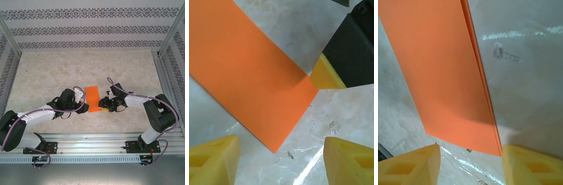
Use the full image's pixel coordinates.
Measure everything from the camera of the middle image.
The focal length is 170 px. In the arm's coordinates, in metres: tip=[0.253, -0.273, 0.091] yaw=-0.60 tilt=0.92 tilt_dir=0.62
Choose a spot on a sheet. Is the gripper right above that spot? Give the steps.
Sheet: at (231, 59)
Going straight down, the gripper lands at: (247, 147)
Offset right in the picture ≈ -0.025 m
Offset up in the picture ≈ 0.086 m
Picture right, in the arm's axes = (cos(yaw), sin(yaw)) = (cos(-0.60), sin(-0.60)) = (0.825, -0.565)
Picture up, in the arm's axes = (-sin(yaw), cos(yaw)) = (0.565, 0.825)
Move = offset right × picture right + offset up × picture up = -0.025 × (0.825, -0.565) + 0.086 × (0.565, 0.825) = (0.028, 0.085) m
New position = tip + move = (0.253, -0.273) + (0.028, 0.085) = (0.281, -0.188) m
Length of the move = √(0.028² + 0.085²) = 0.089 m
Lined up (within 0.02 m)? 0.089 ≥ 0.02, so no
